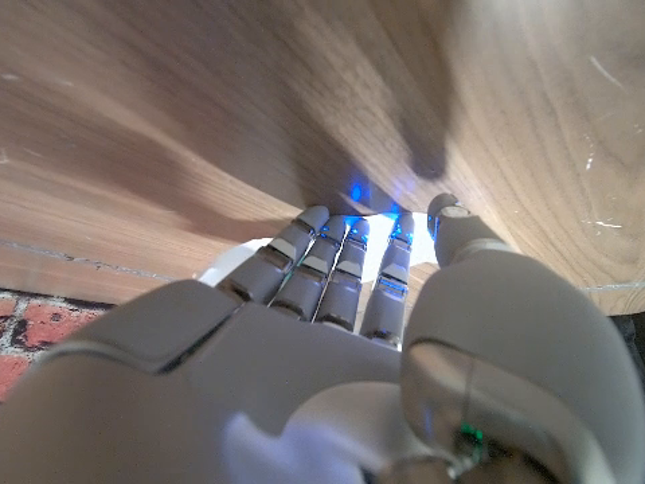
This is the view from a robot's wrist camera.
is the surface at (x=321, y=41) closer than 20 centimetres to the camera yes
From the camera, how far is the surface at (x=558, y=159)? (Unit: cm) The surface at (x=558, y=159) sits about 14.4 centimetres away.
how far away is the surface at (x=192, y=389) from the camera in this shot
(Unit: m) About 0.057 metres from the camera.
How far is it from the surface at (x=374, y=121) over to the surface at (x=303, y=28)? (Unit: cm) The distance is about 4.5 centimetres.
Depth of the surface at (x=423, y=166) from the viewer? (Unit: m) Looks like 0.156 metres.
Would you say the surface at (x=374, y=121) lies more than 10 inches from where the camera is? no
